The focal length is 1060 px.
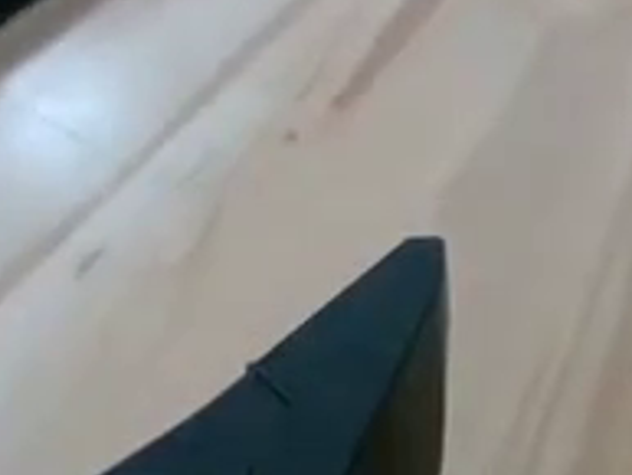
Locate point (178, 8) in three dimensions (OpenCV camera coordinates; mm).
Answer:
(-49, -84, 392)

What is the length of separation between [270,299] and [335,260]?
0.02 m

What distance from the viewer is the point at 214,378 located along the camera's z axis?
0.845 ft

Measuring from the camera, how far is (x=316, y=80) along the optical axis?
0.35 m

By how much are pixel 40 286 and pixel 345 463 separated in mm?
233

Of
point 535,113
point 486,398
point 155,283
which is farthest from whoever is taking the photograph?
point 535,113

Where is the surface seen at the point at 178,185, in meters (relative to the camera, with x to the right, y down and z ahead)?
(-0.038, -0.016, 0.314)

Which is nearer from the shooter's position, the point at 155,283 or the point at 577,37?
the point at 155,283

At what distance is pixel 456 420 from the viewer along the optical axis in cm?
24.1

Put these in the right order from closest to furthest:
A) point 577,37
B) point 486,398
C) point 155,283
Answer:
point 486,398 < point 155,283 < point 577,37

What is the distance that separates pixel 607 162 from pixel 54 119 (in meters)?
0.17

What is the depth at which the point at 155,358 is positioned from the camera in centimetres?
26.4

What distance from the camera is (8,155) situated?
33.2cm

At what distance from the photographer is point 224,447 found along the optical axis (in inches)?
2.65

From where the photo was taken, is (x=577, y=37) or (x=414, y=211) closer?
(x=414, y=211)

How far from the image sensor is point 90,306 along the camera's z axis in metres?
0.28

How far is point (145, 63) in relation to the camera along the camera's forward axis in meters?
0.37

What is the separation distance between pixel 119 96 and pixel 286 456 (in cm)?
29.8

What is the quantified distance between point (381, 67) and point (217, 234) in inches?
3.64

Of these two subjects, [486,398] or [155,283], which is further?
[155,283]

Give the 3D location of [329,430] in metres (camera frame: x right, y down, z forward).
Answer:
(0.001, 0.012, 0.068)

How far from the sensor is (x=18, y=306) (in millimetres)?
282

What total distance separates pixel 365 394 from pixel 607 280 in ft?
0.68
